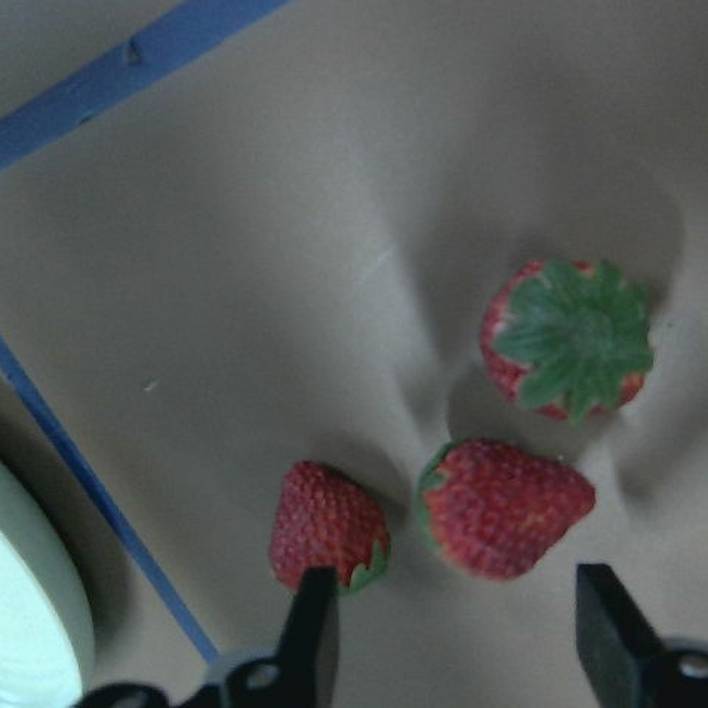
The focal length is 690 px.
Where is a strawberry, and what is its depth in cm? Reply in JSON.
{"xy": [495, 504], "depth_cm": 14.5}
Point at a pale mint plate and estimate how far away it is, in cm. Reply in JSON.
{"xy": [8, 608], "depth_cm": 27.4}
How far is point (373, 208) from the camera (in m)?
0.147
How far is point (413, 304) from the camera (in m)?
0.155
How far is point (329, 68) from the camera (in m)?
0.135
